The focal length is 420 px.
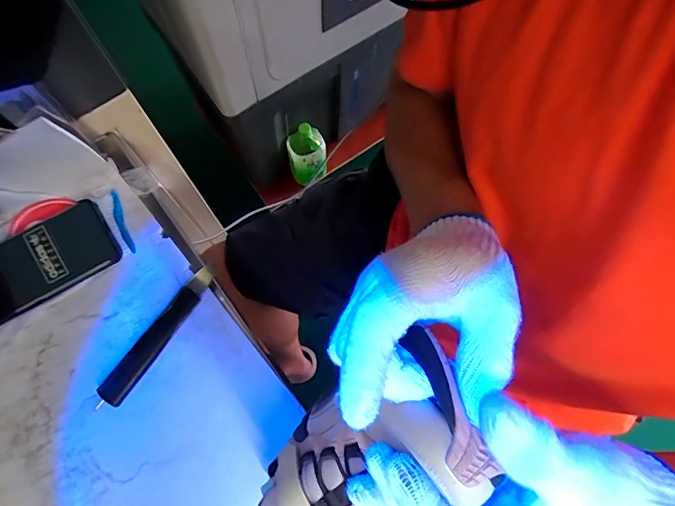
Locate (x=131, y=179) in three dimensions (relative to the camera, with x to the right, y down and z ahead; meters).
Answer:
(-0.243, -0.086, 0.491)

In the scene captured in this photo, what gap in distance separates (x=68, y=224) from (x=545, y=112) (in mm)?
461

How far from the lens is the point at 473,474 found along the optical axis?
0.21 metres

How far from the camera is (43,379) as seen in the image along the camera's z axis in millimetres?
423

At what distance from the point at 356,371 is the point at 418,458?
6.6 cm

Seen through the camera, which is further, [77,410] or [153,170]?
[153,170]

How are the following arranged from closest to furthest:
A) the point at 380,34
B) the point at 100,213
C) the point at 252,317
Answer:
1. the point at 100,213
2. the point at 252,317
3. the point at 380,34

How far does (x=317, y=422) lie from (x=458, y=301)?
6.57 inches

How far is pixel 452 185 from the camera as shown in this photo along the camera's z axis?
34.0cm

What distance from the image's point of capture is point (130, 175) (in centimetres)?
49.2

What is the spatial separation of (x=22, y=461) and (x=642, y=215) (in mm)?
538

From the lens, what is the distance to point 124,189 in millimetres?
483

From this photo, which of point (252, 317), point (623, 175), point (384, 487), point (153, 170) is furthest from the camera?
point (252, 317)

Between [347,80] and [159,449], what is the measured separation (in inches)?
32.90

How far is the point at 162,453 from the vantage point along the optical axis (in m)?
0.41

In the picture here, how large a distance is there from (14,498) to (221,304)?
10.01 inches

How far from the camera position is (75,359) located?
0.43 metres

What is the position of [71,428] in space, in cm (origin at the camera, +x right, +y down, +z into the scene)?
(-26.1, 17.2, 40.9)

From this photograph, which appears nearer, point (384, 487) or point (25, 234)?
point (384, 487)

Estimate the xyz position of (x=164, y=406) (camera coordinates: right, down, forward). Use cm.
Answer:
(-17.5, 15.4, 42.0)

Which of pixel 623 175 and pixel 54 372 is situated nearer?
pixel 623 175

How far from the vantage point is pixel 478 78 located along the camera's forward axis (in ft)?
0.95

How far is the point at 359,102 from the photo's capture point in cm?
106.3
